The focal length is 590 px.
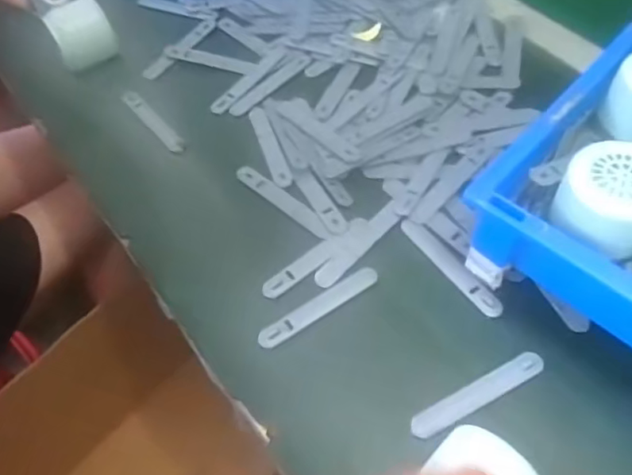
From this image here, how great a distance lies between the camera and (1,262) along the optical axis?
87.3 cm

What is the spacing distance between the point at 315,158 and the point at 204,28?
20.4 cm

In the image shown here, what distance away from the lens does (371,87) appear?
1.669 ft

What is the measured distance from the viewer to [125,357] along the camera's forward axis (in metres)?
0.708

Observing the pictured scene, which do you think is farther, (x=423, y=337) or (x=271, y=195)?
(x=271, y=195)

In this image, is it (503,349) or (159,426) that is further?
(159,426)

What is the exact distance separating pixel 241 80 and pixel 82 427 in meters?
0.463

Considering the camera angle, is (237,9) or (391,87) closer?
(391,87)

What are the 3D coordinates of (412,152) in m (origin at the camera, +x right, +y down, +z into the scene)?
(0.077, -0.069, 0.471)

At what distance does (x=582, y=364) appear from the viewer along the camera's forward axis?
1.270 ft

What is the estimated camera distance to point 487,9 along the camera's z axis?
557 millimetres

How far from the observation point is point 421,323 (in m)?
0.407

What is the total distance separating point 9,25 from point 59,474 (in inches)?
19.97

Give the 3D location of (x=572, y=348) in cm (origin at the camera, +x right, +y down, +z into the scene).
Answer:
(16.6, 7.2, 39.0)

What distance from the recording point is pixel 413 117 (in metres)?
0.489

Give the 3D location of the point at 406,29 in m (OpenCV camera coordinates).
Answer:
(0.083, -0.192, 0.538)

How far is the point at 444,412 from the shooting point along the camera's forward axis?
0.369m

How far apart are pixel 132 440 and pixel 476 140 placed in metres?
0.563

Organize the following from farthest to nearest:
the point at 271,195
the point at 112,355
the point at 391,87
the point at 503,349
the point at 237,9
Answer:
1. the point at 112,355
2. the point at 237,9
3. the point at 391,87
4. the point at 271,195
5. the point at 503,349

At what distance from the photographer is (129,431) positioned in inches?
29.36

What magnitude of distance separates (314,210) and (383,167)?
68 millimetres

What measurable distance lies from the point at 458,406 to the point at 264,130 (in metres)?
0.263

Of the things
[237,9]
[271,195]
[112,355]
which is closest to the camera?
[271,195]
